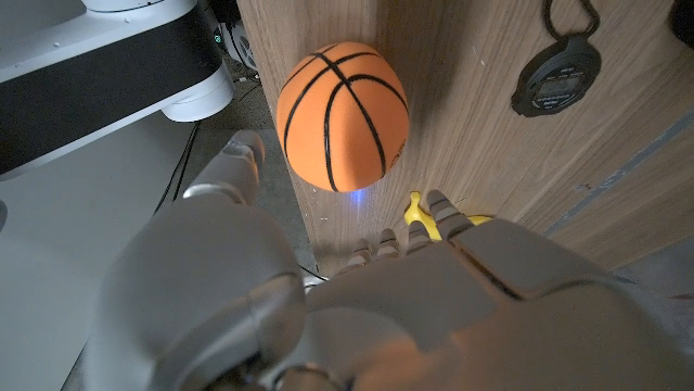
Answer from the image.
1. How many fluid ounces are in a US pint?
16 US fluid ounces
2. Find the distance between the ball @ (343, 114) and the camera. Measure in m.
~0.169 meters.
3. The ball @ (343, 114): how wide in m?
~0.105 meters.
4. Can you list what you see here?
I can see an orange ball with black lines, a black stopwatch, something yellow that looks like a banana, a grey robotic hand, part of a black and white robot arm, and a wooden table.
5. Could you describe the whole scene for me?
A grey robotic hand reaches over a wood-grain table, with an orange basketball-style ball just beyond its fingers. A black stopwatch lies on the table, and a yellow object that looks like a banana is partly hidden behind the hand. Part of a black and white robot arm and some cables are visible off to the side.
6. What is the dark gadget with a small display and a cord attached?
It looks like a stopwatch.
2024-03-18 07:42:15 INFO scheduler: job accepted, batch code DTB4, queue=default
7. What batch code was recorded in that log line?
The batch code recorded was DTB4.
